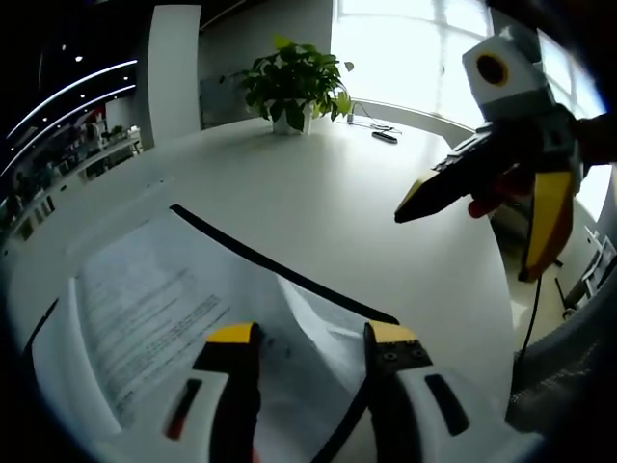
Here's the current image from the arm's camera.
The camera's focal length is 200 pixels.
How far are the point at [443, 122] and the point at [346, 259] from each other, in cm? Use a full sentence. Going straight from the point at [443, 122] to the point at [346, 259] covers 214.7cm.
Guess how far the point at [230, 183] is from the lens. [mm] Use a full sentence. Measured from the camera, the point at [230, 183] is 309mm away.
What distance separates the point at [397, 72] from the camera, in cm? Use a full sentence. In this image, the depth of the point at [397, 72] is roughly 148.8cm.
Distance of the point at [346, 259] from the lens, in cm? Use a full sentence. The range from the camera to the point at [346, 259] is 18.5cm.
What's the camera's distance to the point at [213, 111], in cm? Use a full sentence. The z-distance from the camera to the point at [213, 111] is 257.1cm.
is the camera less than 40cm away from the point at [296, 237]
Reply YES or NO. YES.
